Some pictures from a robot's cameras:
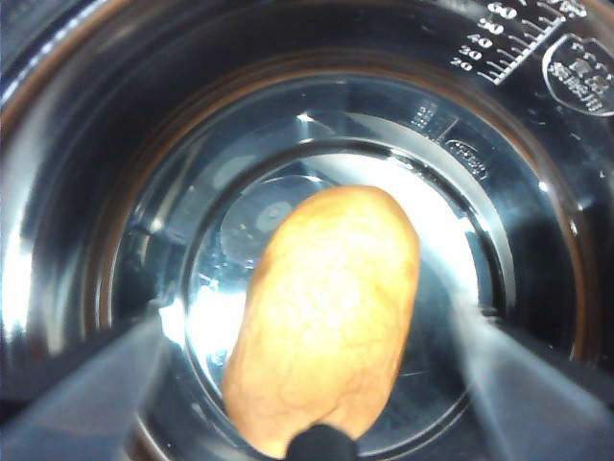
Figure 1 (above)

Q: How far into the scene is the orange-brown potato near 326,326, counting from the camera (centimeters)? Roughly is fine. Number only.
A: 12
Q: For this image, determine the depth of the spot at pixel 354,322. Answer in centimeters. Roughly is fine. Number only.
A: 12
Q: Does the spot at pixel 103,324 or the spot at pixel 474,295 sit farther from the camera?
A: spot at pixel 474,295
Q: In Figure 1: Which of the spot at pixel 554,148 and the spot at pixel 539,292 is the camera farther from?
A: spot at pixel 539,292
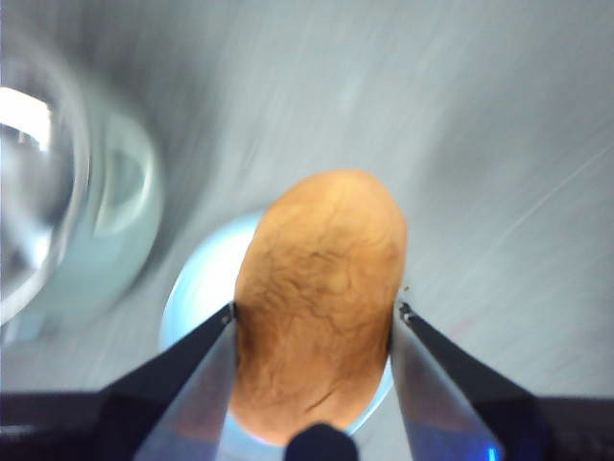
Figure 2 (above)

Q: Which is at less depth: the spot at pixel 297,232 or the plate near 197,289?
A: spot at pixel 297,232
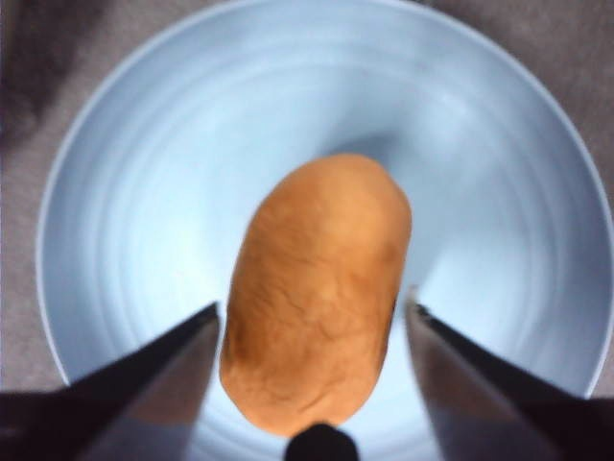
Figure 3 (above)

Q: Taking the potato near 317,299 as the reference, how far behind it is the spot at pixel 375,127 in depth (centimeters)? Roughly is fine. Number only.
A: 5
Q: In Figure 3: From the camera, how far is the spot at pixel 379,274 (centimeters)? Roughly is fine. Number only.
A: 12
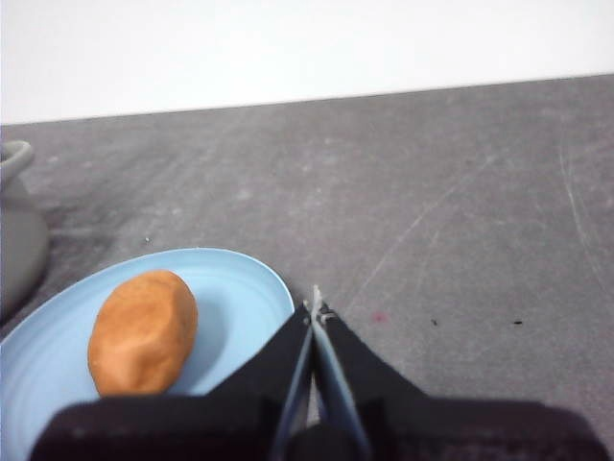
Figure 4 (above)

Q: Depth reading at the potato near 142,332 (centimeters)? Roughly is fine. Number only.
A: 24
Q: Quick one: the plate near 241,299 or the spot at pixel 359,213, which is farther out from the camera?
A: spot at pixel 359,213
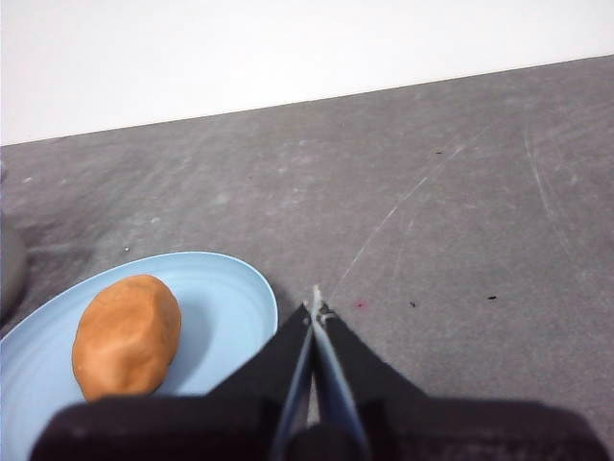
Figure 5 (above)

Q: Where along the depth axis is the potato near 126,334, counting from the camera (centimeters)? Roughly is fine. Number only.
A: 24
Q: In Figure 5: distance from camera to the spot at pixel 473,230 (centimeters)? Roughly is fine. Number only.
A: 36
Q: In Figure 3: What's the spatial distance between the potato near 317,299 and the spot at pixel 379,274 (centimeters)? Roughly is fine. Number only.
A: 2
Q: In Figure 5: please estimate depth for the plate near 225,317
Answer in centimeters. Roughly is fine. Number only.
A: 32
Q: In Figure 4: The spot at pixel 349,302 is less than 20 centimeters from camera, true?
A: No.
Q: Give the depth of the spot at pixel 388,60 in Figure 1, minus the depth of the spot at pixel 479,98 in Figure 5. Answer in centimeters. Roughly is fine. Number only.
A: -47
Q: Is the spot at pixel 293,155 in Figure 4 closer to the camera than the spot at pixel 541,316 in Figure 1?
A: No.
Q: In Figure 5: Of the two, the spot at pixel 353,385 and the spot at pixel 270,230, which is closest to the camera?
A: spot at pixel 353,385
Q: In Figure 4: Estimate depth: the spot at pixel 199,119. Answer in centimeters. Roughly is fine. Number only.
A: 74
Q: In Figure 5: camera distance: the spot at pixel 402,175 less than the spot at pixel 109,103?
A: Yes.
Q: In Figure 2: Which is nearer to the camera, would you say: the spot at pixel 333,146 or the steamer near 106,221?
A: steamer near 106,221
